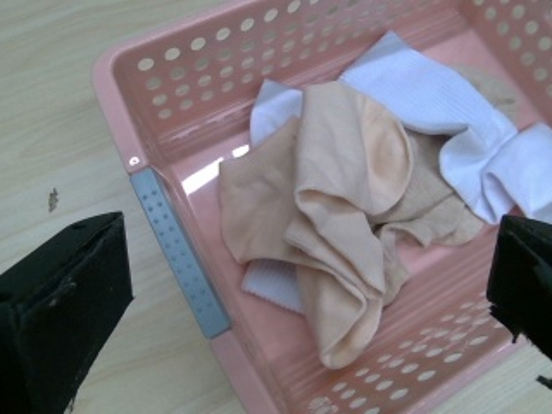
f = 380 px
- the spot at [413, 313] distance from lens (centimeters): 23.7
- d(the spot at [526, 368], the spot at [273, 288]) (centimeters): 17.1
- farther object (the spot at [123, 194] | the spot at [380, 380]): spot at [123, 194]
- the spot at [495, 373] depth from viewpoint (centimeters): 23.5
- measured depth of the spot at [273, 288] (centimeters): 22.7
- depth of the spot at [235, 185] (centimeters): 23.7
